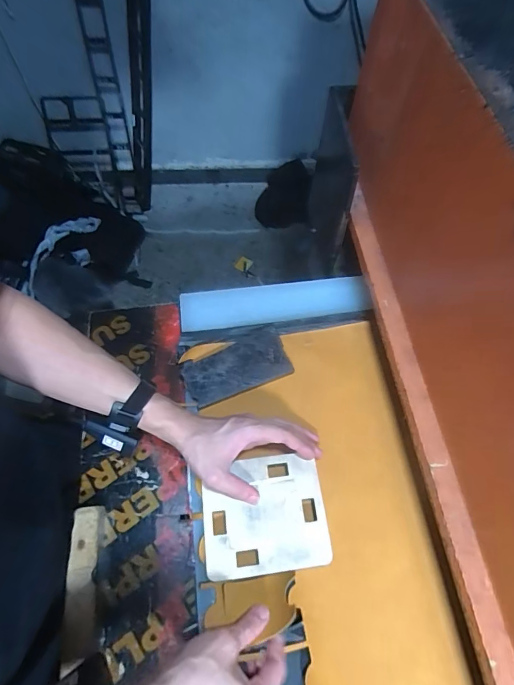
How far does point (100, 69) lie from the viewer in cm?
140.4

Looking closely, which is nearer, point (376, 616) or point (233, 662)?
point (233, 662)

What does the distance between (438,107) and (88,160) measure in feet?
5.65

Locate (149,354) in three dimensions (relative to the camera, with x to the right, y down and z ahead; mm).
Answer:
(-168, 18, 642)

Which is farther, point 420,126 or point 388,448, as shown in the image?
point 388,448

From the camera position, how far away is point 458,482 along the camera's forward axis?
1.481 feet

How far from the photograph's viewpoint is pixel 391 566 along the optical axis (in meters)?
0.52

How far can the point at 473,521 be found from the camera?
425 mm

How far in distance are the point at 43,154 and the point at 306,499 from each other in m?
1.86

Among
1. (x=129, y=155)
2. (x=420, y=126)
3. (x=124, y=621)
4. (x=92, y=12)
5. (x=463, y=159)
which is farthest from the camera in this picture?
(x=129, y=155)

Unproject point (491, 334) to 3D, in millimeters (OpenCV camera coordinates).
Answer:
(235, -9, 409)

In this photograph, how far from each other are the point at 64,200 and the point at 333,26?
4.322ft

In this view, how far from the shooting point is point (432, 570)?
0.52 m

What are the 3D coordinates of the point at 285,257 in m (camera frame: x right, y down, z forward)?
(0.129, -0.397, 1.866)

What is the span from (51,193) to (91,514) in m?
1.71

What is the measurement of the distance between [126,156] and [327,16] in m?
0.95

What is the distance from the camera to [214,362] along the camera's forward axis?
1.956ft

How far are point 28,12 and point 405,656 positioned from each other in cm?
183.5

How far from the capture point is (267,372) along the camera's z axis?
0.59 metres

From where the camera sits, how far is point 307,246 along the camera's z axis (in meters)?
1.88

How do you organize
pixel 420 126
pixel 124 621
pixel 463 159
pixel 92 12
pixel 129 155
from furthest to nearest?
pixel 129 155
pixel 92 12
pixel 124 621
pixel 420 126
pixel 463 159

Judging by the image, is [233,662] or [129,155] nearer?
[233,662]

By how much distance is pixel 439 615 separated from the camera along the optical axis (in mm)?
501
